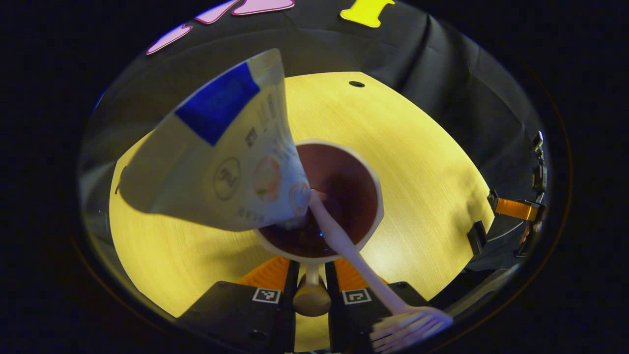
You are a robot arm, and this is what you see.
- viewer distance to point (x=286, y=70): 0.358m
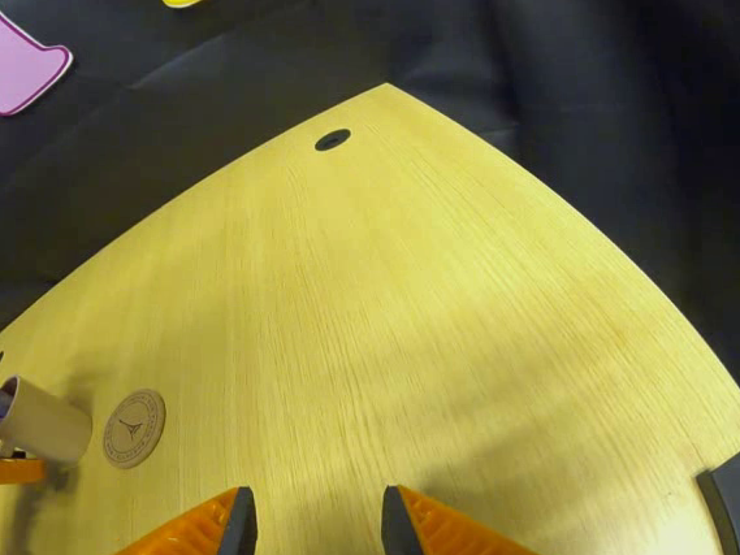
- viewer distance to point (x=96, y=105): 0.502m
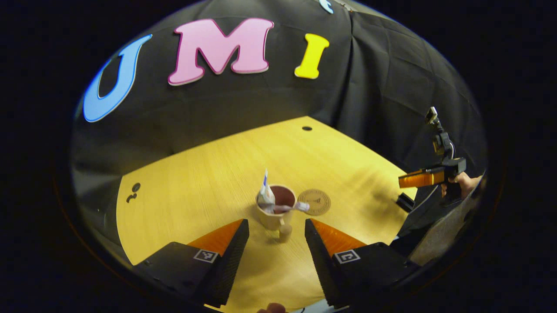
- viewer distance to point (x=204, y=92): 0.370m
